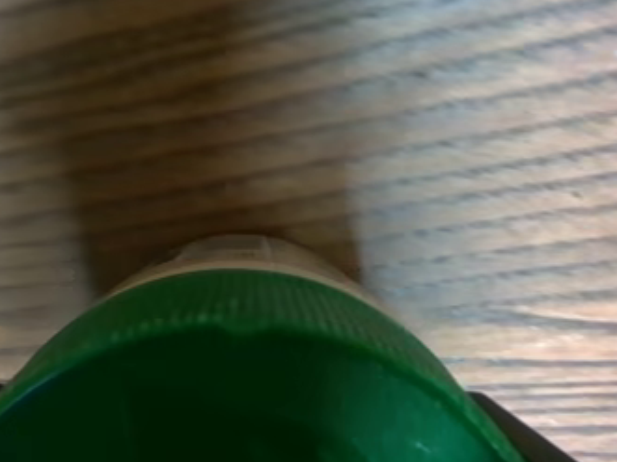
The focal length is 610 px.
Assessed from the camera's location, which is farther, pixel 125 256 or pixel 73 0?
pixel 125 256

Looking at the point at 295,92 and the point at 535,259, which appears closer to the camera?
the point at 295,92

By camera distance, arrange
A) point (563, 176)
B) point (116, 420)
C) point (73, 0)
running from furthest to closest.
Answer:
point (563, 176) > point (73, 0) > point (116, 420)

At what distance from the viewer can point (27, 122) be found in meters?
0.121

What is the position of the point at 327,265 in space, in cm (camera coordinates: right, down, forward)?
(0.4, 0.8, 13.7)

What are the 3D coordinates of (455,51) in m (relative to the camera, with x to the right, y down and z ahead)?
(0.029, -0.036, 0.123)

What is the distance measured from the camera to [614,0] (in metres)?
0.121

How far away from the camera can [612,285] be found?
150 mm

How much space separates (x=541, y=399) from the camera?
0.164 m

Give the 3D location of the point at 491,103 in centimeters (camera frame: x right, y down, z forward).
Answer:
(3.7, -2.6, 12.8)

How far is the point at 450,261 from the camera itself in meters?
0.144

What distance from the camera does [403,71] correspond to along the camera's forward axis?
123 mm

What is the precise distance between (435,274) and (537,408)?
0.050m

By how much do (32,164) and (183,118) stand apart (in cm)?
3.5

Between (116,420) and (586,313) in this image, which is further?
(586,313)

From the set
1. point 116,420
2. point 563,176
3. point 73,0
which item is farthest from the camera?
point 563,176

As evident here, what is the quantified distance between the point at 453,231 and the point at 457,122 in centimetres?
2.5

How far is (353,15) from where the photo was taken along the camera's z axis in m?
0.118

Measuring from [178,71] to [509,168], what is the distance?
73 mm

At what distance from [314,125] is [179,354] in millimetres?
79

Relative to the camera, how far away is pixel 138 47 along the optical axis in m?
0.116

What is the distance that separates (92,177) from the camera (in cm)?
12.7

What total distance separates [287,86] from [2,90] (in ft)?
0.194
